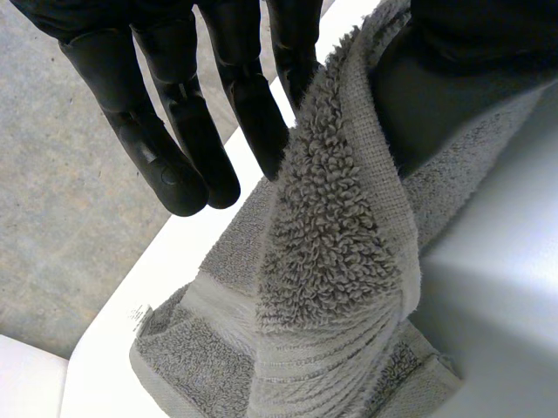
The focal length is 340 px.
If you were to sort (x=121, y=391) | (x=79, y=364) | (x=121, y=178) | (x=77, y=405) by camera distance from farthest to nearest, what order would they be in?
(x=121, y=178), (x=79, y=364), (x=77, y=405), (x=121, y=391)

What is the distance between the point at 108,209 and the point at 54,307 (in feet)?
0.664

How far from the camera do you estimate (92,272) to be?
2.105ft

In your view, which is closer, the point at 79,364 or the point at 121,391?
the point at 121,391

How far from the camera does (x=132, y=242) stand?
667 mm

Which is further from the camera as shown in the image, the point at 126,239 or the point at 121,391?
the point at 126,239

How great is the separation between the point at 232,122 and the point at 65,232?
0.382m

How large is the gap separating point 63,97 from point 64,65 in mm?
52

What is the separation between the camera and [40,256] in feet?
1.966

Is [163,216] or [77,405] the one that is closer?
[77,405]

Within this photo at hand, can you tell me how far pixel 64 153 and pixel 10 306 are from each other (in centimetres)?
28.2

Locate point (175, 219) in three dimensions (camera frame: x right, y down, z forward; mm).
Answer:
(-197, 13, 648)

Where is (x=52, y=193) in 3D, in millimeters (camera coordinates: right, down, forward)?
(-398, -32, 595)

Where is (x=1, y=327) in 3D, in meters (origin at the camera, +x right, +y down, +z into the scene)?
(-0.480, 0.200, 0.586)

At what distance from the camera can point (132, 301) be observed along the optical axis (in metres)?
0.545

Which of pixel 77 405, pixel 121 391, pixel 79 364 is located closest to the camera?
pixel 121 391

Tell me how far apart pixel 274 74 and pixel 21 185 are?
1.728 feet

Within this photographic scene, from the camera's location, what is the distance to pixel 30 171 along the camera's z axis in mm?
576

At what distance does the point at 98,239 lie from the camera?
0.639 m

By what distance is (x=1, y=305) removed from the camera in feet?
1.910

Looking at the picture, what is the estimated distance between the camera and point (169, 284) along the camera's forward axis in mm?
464

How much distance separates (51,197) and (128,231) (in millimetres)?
141

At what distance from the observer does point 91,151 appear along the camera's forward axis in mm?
615
